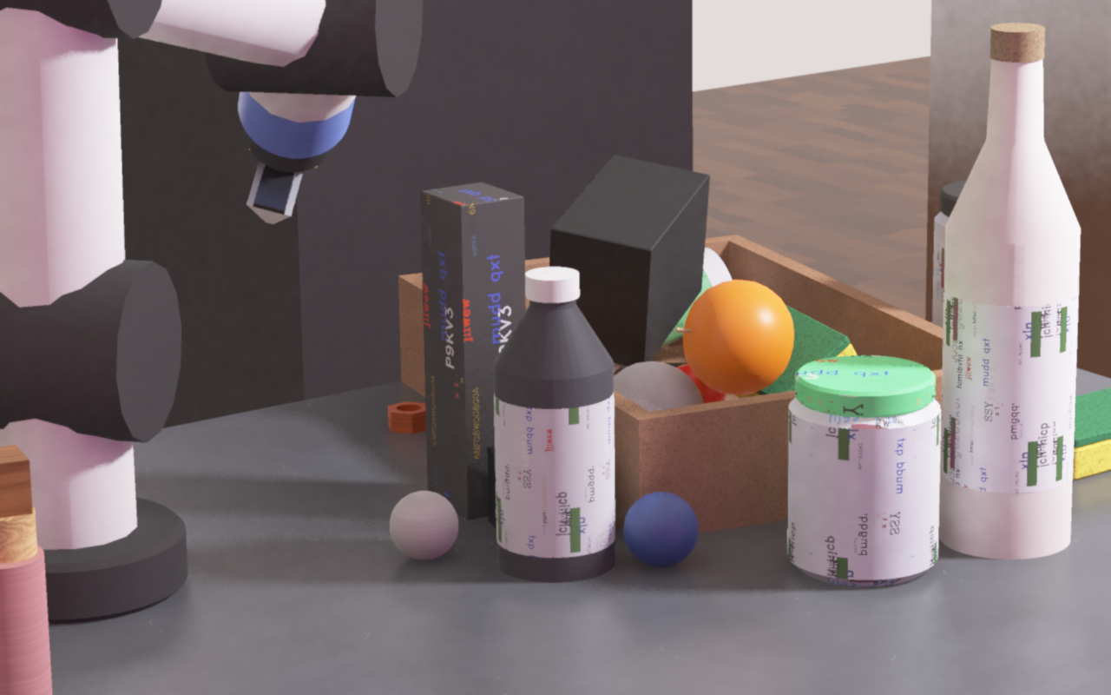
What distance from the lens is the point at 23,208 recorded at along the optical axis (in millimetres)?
1710

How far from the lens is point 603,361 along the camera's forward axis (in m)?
1.784

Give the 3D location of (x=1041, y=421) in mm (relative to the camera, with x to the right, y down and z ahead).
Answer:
(275, 42, 1806)

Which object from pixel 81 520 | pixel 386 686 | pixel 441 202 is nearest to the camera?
pixel 386 686

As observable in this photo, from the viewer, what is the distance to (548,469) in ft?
5.837

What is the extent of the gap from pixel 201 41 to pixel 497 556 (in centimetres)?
33.8

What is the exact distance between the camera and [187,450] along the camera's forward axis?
80.63 inches

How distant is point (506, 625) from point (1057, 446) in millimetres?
338

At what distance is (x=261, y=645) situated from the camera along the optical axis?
1.709 meters

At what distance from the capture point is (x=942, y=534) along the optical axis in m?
1.854

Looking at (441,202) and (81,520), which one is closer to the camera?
(81,520)

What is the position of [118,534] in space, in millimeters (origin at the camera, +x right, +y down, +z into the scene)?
(-243, 104, 1772)

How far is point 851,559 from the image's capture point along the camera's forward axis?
1.775 metres

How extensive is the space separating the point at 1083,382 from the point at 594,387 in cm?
51.9

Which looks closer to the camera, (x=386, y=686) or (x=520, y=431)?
(x=386, y=686)

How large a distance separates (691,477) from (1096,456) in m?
0.275

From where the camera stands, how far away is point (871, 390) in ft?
5.760
